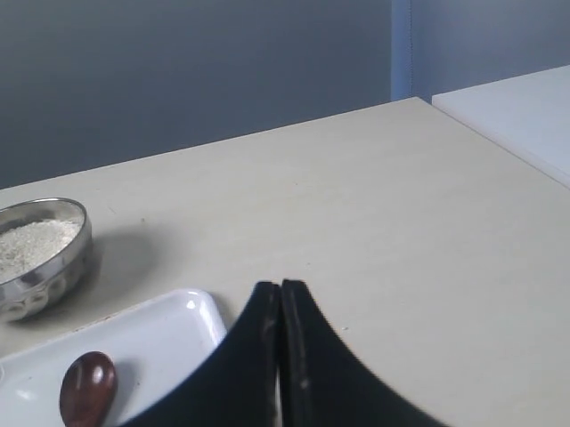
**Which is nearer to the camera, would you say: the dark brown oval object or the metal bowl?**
The dark brown oval object.

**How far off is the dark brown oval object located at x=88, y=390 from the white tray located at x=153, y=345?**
Around 5.6 centimetres.

